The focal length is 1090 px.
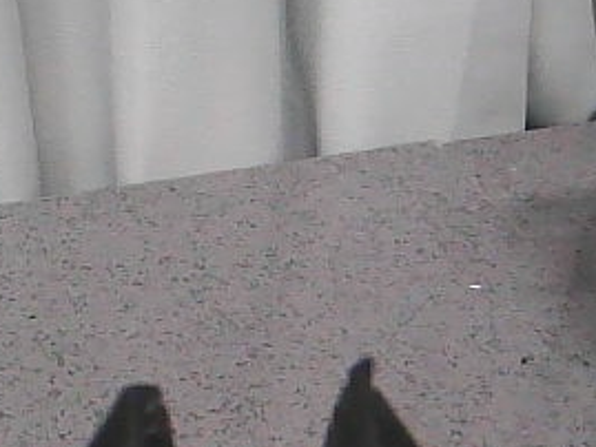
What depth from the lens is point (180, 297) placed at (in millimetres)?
493

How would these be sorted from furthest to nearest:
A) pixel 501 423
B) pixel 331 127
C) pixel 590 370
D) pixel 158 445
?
pixel 331 127, pixel 590 370, pixel 501 423, pixel 158 445

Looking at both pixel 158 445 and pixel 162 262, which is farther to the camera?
pixel 162 262

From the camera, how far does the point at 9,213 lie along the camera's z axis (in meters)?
0.533

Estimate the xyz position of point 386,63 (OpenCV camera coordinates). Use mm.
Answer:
(47, -86, 582)

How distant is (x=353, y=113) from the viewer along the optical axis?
597mm

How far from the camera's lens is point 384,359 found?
47.0cm

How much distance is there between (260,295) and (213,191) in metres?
0.087

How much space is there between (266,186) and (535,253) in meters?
0.140

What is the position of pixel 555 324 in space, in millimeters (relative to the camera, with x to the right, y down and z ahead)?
(114, 44, 497)

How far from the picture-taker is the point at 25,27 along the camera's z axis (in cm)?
50.9

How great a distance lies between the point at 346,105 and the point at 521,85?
111 mm

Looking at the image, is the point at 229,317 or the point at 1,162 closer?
the point at 229,317

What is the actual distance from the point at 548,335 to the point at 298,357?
0.369 ft

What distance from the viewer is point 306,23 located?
0.571 metres

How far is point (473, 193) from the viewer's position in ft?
1.909

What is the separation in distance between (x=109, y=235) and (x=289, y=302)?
9.7cm

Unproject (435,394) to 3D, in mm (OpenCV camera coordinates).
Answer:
(56, 70, 454)

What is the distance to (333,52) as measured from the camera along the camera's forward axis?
0.572m

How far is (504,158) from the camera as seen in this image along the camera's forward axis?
0.614 meters

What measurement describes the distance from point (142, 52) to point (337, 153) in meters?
0.137

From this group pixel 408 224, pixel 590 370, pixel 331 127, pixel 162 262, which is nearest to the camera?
pixel 590 370

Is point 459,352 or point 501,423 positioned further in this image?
point 459,352
